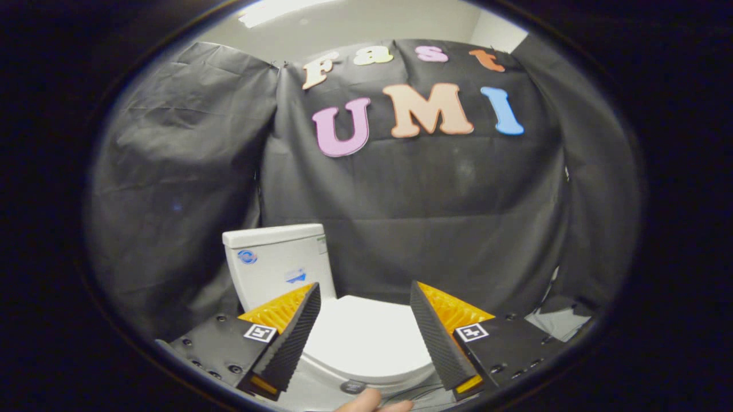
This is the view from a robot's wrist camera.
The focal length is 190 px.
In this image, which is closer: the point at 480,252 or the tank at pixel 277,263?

The tank at pixel 277,263.

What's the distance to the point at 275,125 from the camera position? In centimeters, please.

Roughly 86.7 cm.

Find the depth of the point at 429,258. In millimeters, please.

Roughly 706 mm.

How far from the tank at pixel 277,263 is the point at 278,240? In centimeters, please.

Roughly 7.5 cm.

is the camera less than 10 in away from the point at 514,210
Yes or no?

No.

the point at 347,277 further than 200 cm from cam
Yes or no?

No.

